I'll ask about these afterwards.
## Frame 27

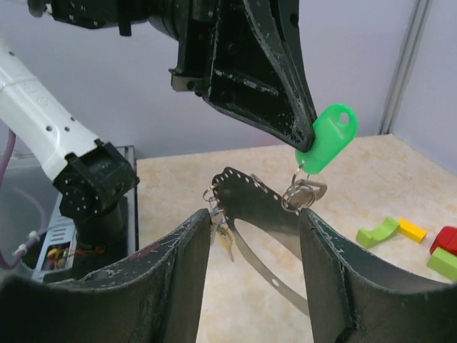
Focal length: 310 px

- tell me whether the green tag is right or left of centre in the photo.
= right
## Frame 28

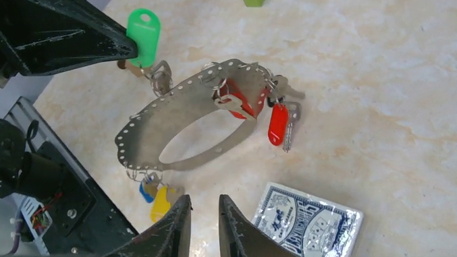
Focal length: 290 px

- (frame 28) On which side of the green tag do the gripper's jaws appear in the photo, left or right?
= right
